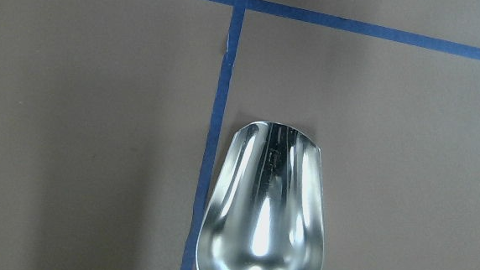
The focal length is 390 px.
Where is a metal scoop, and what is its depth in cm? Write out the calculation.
Position in the image: (261, 225)
Opposite edges: (204, 214), (322, 214)
Span in pixels = 322 − 204 = 118 px
Physical span ≈ 10.0 cm
Distance from the camera = focal length × physical span / span in pixels = 390 × 10.0 / 118 = 33.1 cm
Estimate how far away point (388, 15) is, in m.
0.339
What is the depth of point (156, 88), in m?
0.325
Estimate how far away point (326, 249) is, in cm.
34.3
